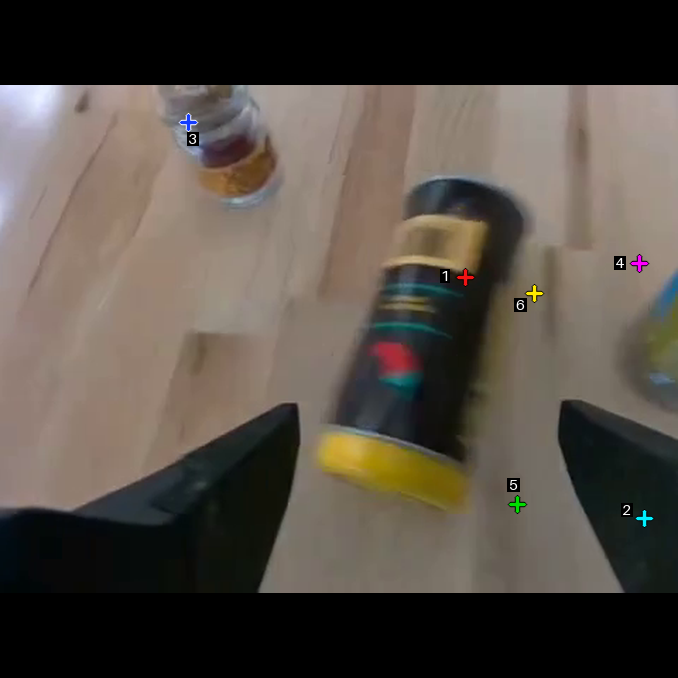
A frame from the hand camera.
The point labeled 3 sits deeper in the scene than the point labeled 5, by 1.3 inches.
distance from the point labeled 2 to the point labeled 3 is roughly 8.1 inches
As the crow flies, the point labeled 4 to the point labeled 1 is 3.9 inches.
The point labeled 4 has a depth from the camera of 7.4 inches.
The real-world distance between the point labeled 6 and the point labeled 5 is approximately 3.5 inches.
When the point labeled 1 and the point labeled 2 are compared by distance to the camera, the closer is the point labeled 2.
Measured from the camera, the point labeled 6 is 7.6 inches away.
